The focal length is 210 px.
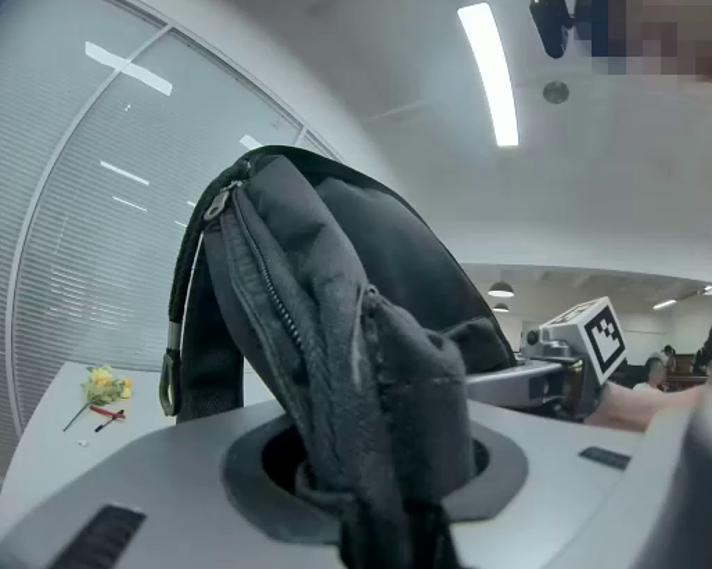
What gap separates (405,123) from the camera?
1.762 metres

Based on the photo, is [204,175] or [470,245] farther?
[470,245]

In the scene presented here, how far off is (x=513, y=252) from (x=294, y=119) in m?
2.635

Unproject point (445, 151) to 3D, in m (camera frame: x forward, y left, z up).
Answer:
(1.942, -0.952, 1.461)

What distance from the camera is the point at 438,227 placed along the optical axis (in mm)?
2789

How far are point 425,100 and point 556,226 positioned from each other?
2127 mm

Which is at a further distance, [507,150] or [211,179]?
[507,150]

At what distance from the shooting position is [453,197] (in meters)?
2.598

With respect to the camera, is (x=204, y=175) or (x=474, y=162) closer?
(x=204, y=175)

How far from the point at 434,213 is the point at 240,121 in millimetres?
2645

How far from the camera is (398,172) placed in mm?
2289

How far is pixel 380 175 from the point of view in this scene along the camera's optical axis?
200.4cm

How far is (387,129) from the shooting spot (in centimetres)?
189.0

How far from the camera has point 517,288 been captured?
3838 mm

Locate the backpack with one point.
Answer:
[327,337]

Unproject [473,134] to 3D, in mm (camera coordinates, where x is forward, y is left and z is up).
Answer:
(1629, -1128, 1492)

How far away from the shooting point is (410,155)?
2.138m

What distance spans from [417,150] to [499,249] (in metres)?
1.553
